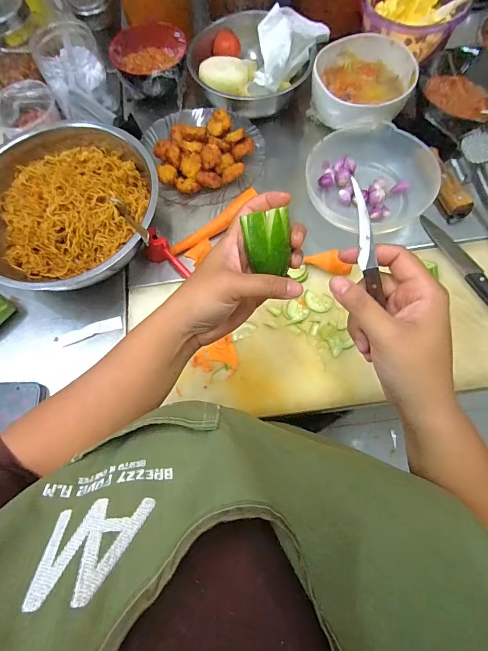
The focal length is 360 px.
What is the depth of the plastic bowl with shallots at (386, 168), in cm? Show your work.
Edge pixels: (305, 178), (441, 178)
Physical span ≈ 20.2 cm
Apparent span = 441 − 305 = 136 px
Distance = focal length × physical span / apparent span = 360 × 20.2 / 136 = 53.5 cm
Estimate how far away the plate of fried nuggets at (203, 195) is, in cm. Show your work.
Edge pixels: (141, 141), (264, 141)
Physical span ≈ 19.2 cm
Apparent span = 264 − 141 = 123 px
Distance = focal length × physical span / apparent span = 360 × 19.2 / 123 = 56.2 cm
